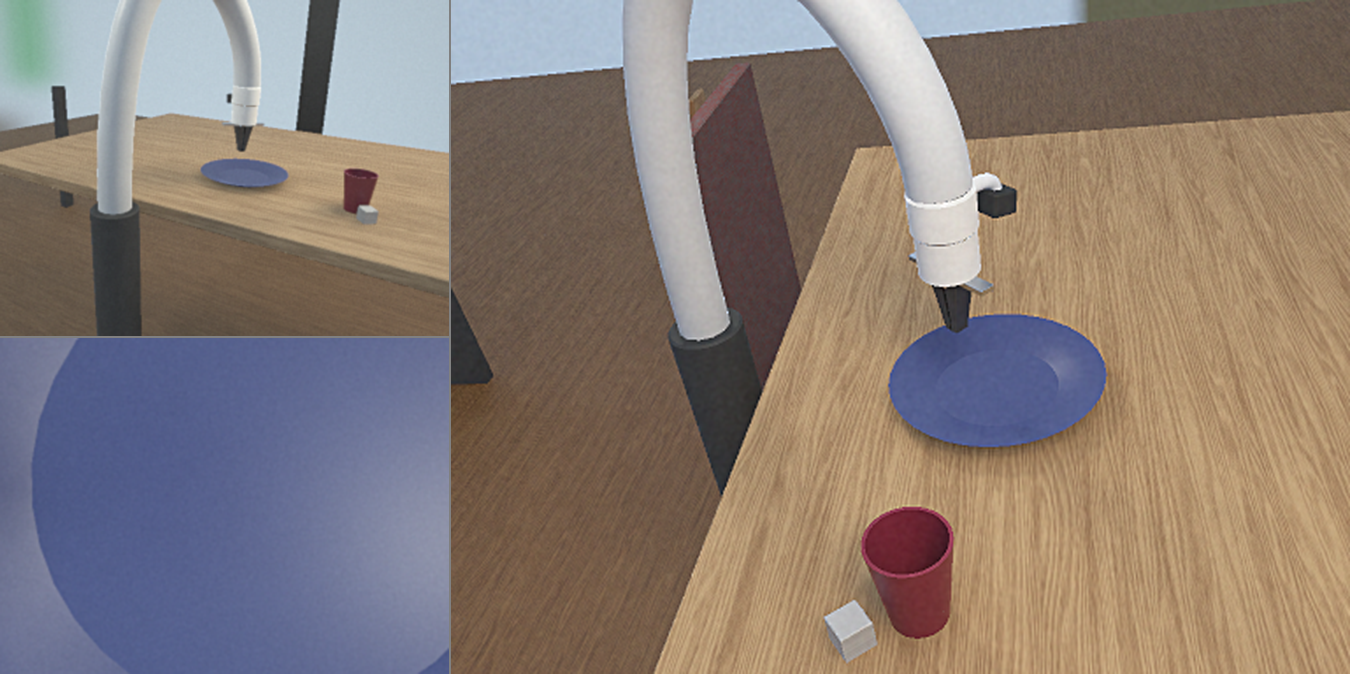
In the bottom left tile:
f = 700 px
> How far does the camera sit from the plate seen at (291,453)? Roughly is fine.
~179 mm
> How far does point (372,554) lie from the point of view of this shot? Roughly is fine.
~185 mm
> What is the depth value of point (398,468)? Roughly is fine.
~181 mm
